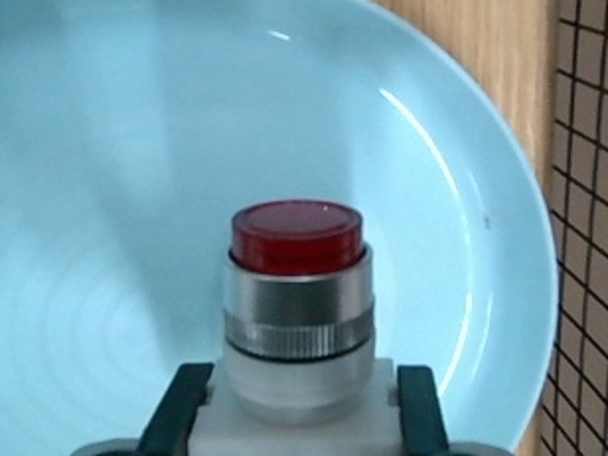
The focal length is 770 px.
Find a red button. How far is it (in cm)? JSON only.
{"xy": [281, 237], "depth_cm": 13.2}
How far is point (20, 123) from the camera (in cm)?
16.0
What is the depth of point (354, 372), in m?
0.136
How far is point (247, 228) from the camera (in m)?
0.137
